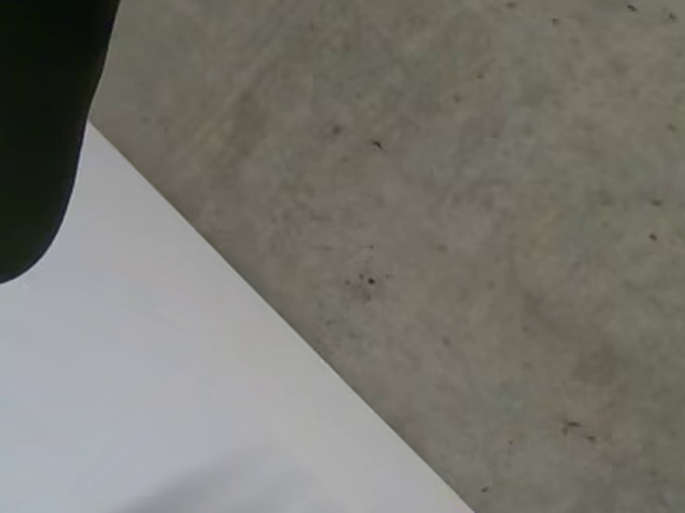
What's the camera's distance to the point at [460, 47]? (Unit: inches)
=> 24.0 in
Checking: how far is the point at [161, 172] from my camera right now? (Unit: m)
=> 0.695 m
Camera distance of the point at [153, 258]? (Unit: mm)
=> 559 mm
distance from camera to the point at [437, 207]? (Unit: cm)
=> 61.6 cm
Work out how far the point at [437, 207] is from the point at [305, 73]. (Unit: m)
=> 0.170 m
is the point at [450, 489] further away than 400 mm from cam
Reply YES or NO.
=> YES
